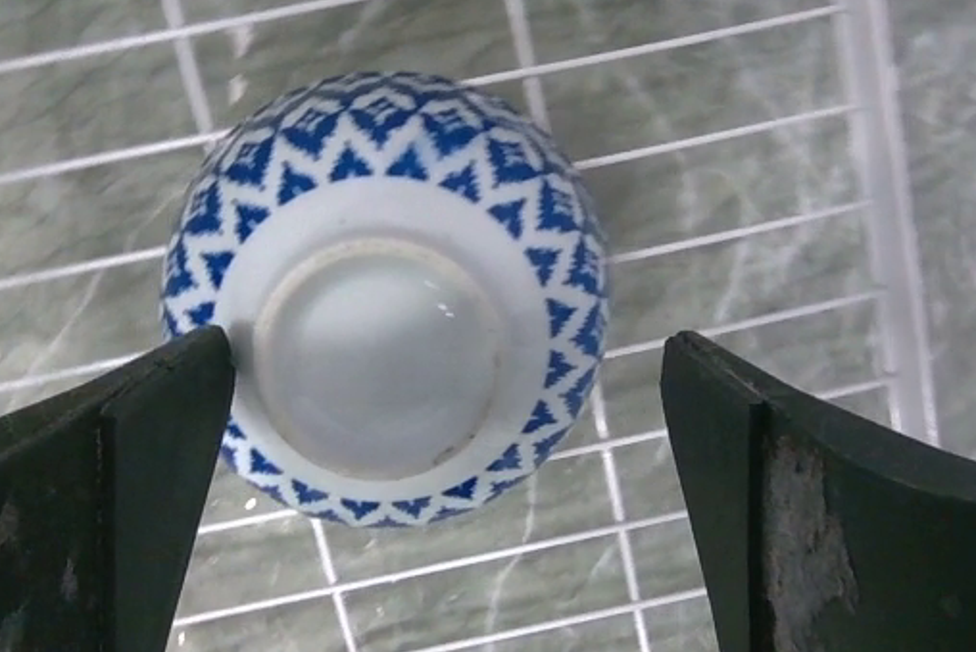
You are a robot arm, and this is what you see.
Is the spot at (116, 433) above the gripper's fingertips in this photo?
No.
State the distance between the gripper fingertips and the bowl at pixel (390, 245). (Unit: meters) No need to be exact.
The distance from the fingertips to the bowl at pixel (390, 245) is 0.03 meters.
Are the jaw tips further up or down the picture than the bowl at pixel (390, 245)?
In the picture, the jaw tips appear further down.
